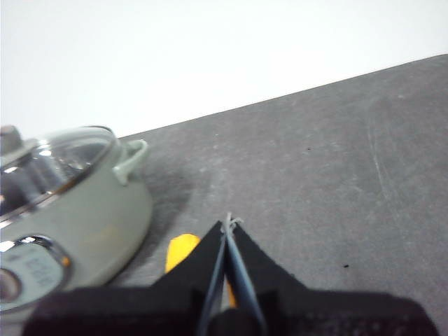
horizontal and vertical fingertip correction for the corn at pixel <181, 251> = Left: 4.7 centimetres, then down: 11.5 centimetres.
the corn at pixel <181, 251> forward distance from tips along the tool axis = 14.1 centimetres.
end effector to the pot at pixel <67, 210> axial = 16.5 centimetres.
